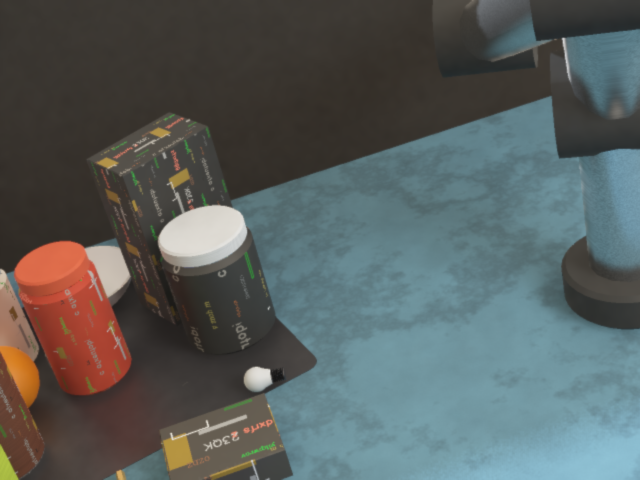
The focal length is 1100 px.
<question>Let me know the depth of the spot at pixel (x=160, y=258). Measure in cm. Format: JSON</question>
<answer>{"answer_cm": 98.2}</answer>
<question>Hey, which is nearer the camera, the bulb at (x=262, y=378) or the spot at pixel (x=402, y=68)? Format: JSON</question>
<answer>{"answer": "bulb at (x=262, y=378)"}</answer>
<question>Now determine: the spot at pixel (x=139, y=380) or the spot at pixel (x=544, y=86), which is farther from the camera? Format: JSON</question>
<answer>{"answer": "spot at pixel (x=544, y=86)"}</answer>
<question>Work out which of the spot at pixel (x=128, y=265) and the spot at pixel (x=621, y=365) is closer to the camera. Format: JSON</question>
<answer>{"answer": "spot at pixel (x=621, y=365)"}</answer>
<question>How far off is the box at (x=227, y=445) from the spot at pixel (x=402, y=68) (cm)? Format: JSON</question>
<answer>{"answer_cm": 72.1}</answer>
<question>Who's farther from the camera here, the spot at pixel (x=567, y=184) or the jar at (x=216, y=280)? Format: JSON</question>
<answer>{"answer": "spot at pixel (x=567, y=184)"}</answer>
